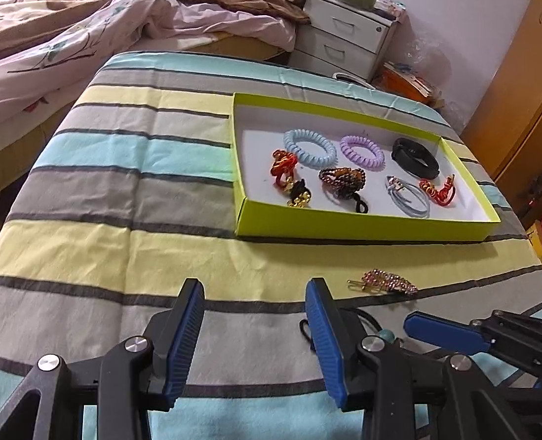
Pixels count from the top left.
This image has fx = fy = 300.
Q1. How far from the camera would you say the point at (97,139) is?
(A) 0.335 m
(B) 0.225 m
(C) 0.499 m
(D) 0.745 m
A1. B

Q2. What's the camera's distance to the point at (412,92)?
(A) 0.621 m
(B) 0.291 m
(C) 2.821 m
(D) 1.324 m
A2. D

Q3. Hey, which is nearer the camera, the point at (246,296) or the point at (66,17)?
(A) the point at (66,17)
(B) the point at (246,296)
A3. B

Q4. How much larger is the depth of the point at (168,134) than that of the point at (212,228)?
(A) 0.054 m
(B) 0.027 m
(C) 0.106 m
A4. A

